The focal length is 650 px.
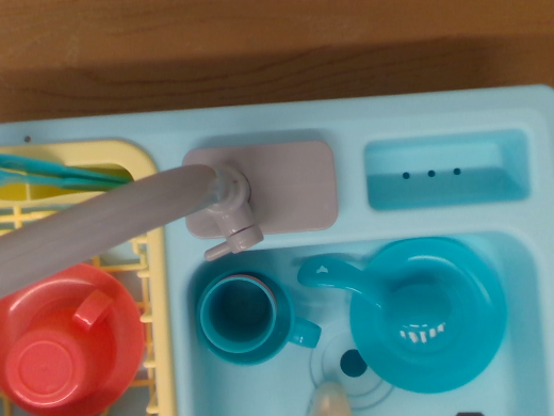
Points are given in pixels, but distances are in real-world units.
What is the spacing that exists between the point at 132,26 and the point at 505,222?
293 mm

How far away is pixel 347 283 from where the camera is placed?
40.8cm

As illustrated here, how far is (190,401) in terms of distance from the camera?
14.73 inches

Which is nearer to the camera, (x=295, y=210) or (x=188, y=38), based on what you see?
(x=295, y=210)

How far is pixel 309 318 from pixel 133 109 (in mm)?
197

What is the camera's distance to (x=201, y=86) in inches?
18.66

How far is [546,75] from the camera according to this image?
0.47 meters

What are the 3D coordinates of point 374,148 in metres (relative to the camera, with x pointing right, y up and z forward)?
(0.059, 0.036, 0.392)

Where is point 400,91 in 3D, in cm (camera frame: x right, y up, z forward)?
(9.0, 8.5, 47.2)

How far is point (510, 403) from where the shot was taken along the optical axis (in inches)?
16.56

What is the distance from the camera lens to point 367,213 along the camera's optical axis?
1.208 feet

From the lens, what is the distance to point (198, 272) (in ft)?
1.24

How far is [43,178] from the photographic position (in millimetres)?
360

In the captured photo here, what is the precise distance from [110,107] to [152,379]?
19.6cm

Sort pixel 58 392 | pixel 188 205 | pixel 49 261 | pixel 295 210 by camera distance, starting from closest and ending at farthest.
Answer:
pixel 49 261 < pixel 188 205 < pixel 295 210 < pixel 58 392

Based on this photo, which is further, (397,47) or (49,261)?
(397,47)

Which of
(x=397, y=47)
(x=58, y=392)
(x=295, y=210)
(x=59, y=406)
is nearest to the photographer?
(x=295, y=210)

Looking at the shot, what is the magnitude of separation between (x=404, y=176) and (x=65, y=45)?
26.2cm

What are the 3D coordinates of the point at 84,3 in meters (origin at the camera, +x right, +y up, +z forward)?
(-0.139, 0.148, 0.477)

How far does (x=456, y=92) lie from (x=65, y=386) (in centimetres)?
28.1

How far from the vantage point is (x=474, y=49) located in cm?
47.2

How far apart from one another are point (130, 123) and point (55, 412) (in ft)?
0.61
